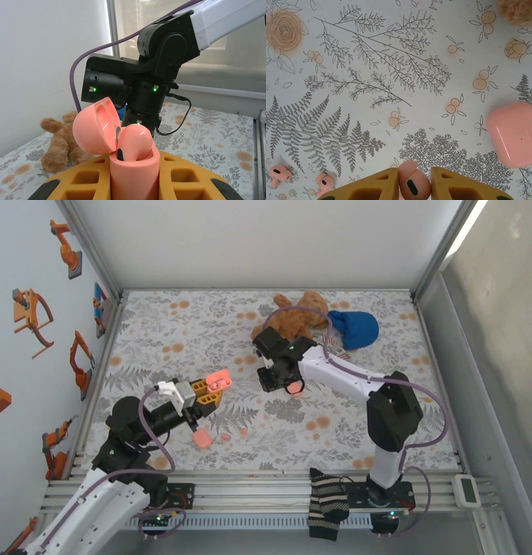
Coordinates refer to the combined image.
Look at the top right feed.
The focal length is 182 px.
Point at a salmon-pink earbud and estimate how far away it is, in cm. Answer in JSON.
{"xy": [415, 185], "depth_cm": 8.5}
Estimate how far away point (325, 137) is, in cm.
20.9
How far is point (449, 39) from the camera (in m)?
0.175
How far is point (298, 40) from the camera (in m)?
0.195
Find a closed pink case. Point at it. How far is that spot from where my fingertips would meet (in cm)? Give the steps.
Where the fingertips would meet: at (415, 176), depth ≈ 9.4 cm
Closed pink case: at (517, 134), depth ≈ 16.0 cm
Ahead = object depth - fingertip depth = 16.0 - 9.4 = 6.6 cm
Right of the fingertips ≈ 9.1 cm
Down from the fingertips ≈ -1.3 cm
Straight-line distance = √(ahead² + right² + down²) = √(6.6² + 9.1² + (-1.3)²) = 11.3 cm
